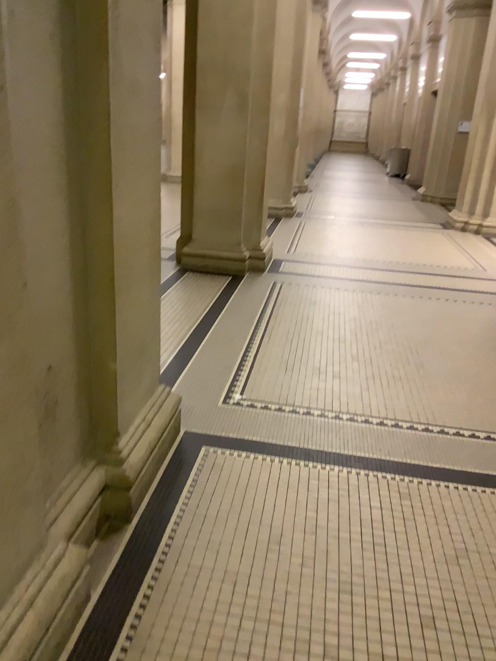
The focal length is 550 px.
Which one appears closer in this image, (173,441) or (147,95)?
(147,95)

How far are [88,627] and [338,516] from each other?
3.41ft

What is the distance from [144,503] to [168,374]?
1.24 meters

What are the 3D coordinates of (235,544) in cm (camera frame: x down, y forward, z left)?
(83, 205, 4)

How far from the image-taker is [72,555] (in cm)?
167

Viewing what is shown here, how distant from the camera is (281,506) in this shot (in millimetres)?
2283

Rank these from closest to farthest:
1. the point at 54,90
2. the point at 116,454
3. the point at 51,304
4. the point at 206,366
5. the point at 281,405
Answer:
1. the point at 54,90
2. the point at 51,304
3. the point at 116,454
4. the point at 281,405
5. the point at 206,366

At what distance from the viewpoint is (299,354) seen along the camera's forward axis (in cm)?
381

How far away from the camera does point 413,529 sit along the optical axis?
220cm

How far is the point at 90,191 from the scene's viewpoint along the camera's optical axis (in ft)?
5.91

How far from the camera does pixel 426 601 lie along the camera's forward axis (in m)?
1.86

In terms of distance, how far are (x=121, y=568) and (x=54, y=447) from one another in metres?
0.50

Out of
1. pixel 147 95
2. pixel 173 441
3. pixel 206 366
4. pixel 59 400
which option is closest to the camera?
pixel 59 400

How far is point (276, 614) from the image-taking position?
1.77 metres

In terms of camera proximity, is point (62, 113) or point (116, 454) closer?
point (62, 113)

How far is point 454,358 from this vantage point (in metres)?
3.93

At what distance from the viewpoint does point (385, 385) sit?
344 centimetres

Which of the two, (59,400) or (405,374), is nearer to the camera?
(59,400)

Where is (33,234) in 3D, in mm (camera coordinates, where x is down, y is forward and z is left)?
(-235, 1457, 567)

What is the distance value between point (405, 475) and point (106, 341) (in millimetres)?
1510

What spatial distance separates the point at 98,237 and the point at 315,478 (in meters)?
1.43

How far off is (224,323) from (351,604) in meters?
2.69

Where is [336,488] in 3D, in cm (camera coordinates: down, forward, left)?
(73, 242, -39)
